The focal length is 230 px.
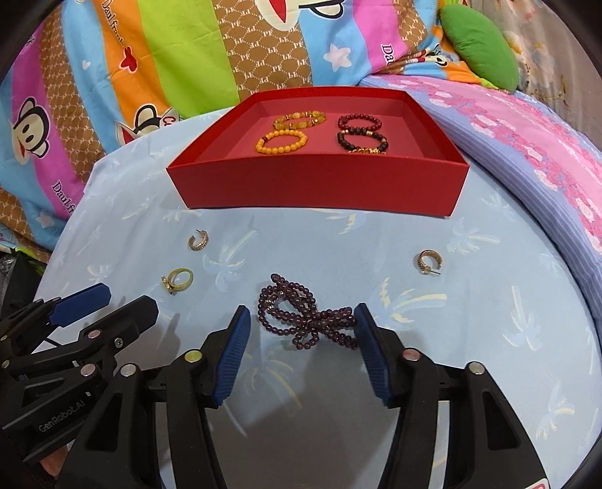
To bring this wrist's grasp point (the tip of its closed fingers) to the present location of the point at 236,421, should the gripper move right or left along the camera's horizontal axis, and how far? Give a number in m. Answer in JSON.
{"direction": "left", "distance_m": 0.036}

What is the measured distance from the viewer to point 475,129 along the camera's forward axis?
198 millimetres

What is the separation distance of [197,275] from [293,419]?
0.383 ft

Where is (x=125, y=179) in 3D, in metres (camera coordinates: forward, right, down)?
(0.305, -0.307, -0.128)

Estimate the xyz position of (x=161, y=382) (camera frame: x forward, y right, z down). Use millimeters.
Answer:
(64, -51, 47)

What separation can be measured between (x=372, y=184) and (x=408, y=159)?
0.107ft

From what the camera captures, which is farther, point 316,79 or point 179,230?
point 316,79

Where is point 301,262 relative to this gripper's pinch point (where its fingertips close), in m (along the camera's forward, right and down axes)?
(0.025, -0.002, -0.030)

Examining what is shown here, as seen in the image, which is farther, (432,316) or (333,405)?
(432,316)

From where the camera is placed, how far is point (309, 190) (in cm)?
16.9

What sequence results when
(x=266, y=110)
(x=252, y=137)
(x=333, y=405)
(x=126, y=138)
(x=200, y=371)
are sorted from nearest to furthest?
(x=200, y=371)
(x=333, y=405)
(x=252, y=137)
(x=266, y=110)
(x=126, y=138)

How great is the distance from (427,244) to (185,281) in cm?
17.7

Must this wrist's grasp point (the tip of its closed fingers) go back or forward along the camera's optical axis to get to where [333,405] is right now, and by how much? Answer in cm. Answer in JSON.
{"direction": "back", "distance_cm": 3.2}

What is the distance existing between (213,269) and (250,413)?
3.96 inches

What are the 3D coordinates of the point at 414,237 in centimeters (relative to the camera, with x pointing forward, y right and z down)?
(15.5, 8.1, -1.1)

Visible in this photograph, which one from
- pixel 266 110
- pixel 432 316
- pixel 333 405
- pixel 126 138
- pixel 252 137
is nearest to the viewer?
pixel 333 405

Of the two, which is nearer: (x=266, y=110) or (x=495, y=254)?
(x=495, y=254)

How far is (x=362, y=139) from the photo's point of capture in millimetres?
254

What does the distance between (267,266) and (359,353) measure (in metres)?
0.081

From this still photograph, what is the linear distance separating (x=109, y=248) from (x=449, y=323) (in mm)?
320

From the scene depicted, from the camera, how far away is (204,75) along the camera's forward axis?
31.1 centimetres

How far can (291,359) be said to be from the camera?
0.379 ft

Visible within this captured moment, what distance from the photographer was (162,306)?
0.145 m

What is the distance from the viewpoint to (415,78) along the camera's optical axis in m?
0.368

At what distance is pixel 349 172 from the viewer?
0.150 m

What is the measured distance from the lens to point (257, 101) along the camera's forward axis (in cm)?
31.9

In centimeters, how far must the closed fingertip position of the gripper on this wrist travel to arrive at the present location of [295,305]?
0.8
